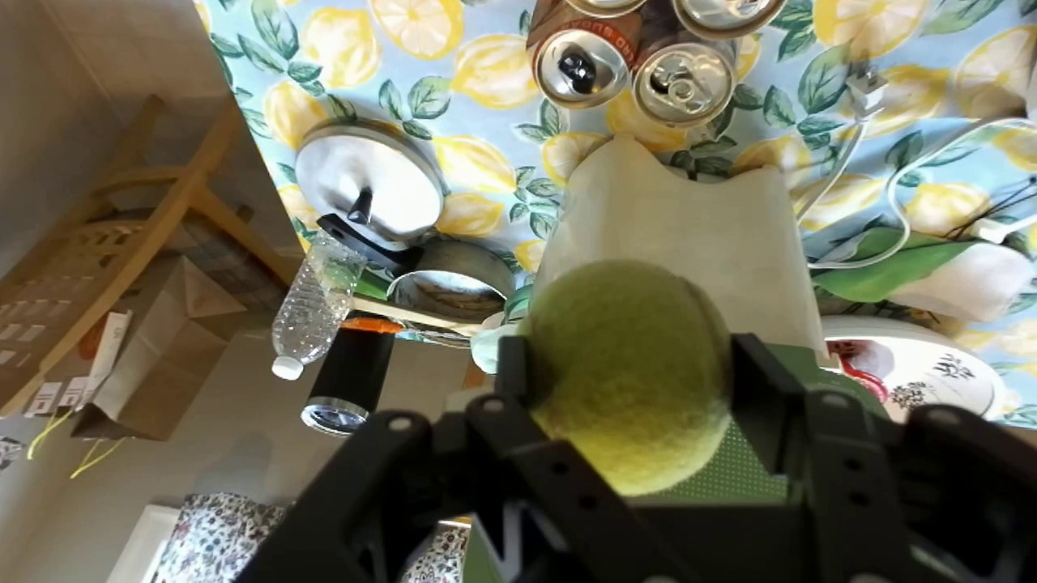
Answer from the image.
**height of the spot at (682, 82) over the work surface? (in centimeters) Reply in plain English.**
Its height is 15.1 centimeters.

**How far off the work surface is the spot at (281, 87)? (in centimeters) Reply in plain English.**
It's 0.0 centimeters up.

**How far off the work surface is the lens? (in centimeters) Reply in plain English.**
It's 44.7 centimeters up.

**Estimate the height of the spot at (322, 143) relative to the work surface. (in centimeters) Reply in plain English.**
Its height is 2.0 centimeters.

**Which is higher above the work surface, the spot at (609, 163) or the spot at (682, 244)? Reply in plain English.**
It's the spot at (682, 244).

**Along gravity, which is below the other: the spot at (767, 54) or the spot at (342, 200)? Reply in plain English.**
The spot at (767, 54) is lower.

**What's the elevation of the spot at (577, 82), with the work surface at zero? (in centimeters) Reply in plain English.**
It's 14.1 centimeters up.

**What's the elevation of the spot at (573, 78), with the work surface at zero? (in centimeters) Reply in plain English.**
Its height is 14.1 centimeters.

